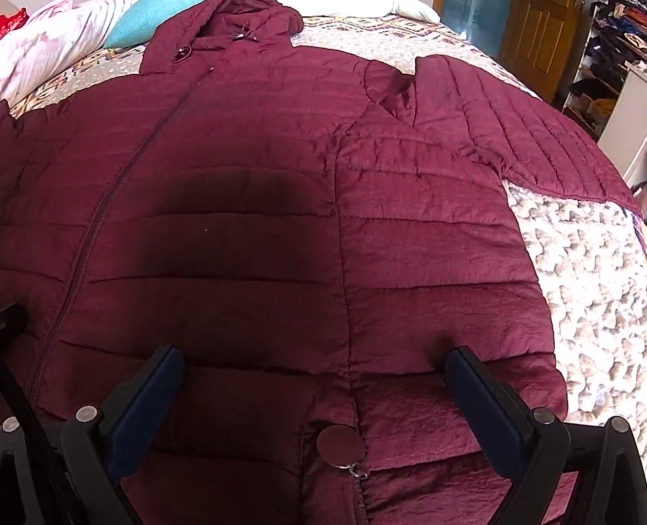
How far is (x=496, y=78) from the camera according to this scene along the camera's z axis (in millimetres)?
263

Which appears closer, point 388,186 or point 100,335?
point 100,335

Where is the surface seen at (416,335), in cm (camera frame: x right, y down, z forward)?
(3.6, 2.8, 11.7)

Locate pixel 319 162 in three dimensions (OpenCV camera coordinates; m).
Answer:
(-0.002, -0.059, 0.180)

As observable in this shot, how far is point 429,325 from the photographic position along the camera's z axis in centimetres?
11.9

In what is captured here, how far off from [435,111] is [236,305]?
0.21m

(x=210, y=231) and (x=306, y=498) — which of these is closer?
(x=306, y=498)

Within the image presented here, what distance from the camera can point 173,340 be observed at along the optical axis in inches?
4.44

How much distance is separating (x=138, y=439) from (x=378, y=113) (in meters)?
0.25

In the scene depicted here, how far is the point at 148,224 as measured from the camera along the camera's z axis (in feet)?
0.48

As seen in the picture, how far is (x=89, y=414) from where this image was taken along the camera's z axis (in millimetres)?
58

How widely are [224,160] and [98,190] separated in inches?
3.68

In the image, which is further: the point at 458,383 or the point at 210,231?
the point at 210,231

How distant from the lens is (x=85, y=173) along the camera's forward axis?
0.18m

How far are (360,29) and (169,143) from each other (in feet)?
1.89

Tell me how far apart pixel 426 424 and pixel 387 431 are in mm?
14

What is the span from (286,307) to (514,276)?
0.355 feet

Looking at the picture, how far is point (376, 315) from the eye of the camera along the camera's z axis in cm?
12.3

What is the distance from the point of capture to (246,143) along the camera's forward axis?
0.19 m

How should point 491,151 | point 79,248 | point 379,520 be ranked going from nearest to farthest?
point 379,520
point 79,248
point 491,151

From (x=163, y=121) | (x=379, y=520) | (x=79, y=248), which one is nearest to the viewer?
(x=379, y=520)

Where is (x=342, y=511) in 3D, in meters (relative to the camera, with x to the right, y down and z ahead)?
(0.007, 0.080, 0.078)

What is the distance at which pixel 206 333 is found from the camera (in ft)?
0.38
